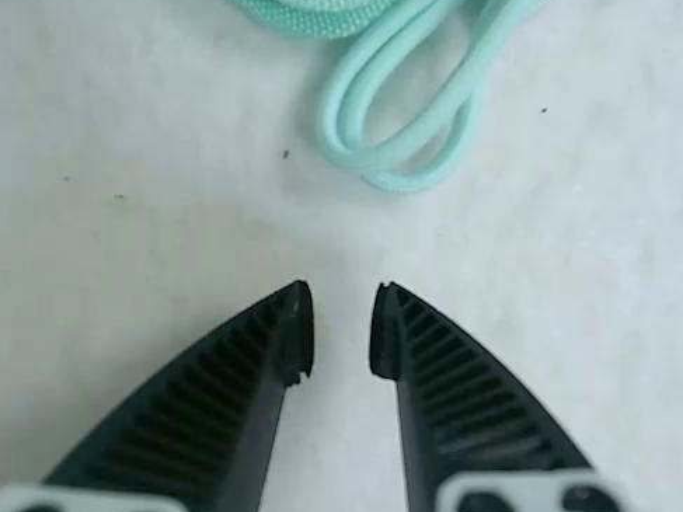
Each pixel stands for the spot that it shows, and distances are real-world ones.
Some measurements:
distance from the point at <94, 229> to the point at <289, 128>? 5.2 centimeters
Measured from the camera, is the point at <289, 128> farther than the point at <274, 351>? yes
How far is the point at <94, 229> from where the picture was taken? 15.0 centimeters
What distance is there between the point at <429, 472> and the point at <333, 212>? 8.2 centimeters
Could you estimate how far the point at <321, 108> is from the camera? 15.4 centimeters
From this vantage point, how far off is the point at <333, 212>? 15.7 centimeters
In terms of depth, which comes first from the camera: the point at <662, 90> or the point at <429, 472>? the point at <429, 472>
